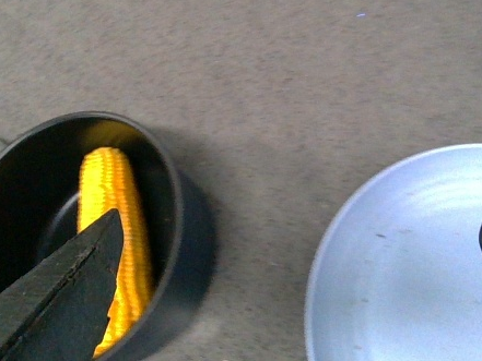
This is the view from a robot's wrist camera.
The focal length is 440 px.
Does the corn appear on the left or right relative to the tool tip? left
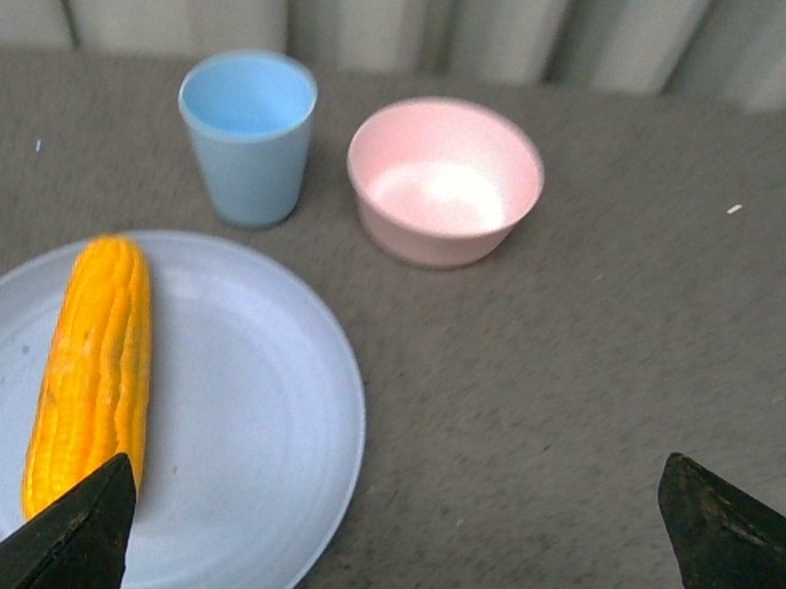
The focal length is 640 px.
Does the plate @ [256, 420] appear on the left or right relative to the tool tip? left
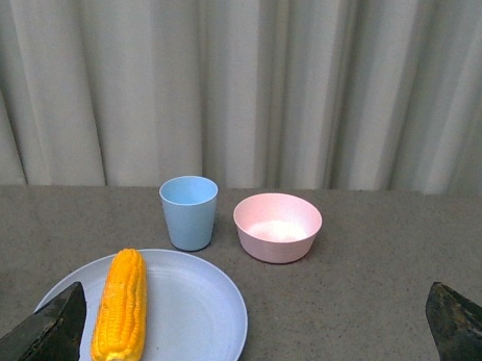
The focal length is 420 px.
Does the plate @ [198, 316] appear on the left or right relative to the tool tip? left
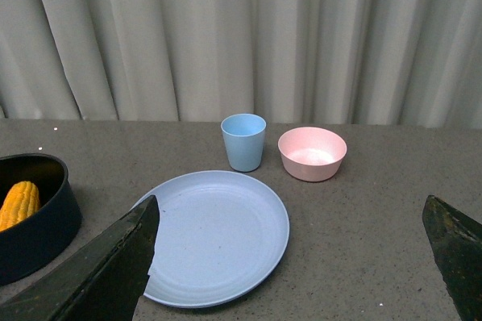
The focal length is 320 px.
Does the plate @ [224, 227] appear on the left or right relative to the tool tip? left
